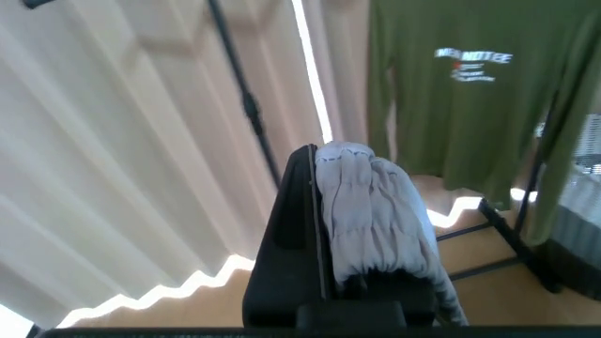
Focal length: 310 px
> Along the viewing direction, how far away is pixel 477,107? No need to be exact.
72 cm, roughly.
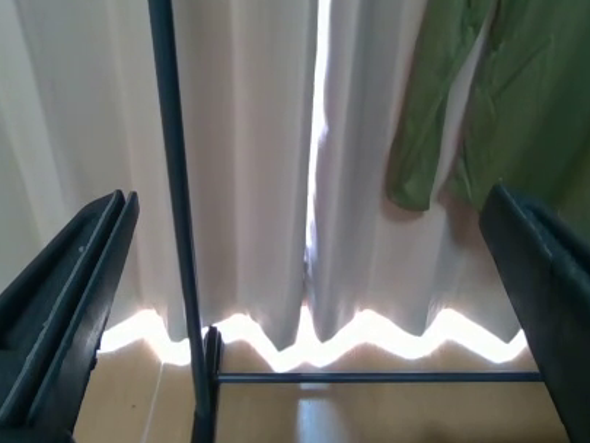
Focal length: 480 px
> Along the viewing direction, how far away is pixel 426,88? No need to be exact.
68 cm, roughly.
